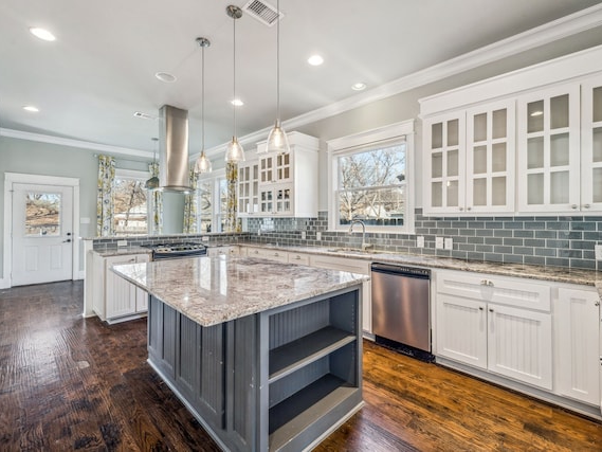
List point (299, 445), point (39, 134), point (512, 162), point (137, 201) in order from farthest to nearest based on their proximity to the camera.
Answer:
point (137, 201) > point (39, 134) > point (512, 162) > point (299, 445)

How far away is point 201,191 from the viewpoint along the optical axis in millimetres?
7512

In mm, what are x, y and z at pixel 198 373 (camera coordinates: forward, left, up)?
(1904, 649, -930)

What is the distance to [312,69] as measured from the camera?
3.19m

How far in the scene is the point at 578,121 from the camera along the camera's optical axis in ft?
7.11

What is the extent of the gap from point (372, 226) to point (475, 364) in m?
1.85

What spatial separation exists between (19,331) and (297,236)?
11.7ft

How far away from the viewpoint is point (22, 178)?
18.6 ft

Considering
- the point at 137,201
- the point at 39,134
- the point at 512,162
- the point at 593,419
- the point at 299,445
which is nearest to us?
the point at 299,445

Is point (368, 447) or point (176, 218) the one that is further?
point (176, 218)

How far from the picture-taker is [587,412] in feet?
6.50

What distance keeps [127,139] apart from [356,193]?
4.85m

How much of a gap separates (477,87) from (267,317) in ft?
8.62

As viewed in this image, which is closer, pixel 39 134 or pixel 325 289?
pixel 325 289

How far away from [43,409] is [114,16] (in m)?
2.95

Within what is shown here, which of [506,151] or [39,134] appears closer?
[506,151]

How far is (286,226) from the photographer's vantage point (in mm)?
4957

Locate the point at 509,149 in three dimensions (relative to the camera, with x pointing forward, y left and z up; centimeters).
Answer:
(246, -170, 62)

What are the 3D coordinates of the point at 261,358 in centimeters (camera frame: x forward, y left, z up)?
(145, 19, -64)

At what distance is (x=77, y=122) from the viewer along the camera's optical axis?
16.4 ft

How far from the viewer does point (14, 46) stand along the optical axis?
9.14 ft

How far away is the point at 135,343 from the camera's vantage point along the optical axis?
316cm

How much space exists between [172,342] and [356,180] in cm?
288
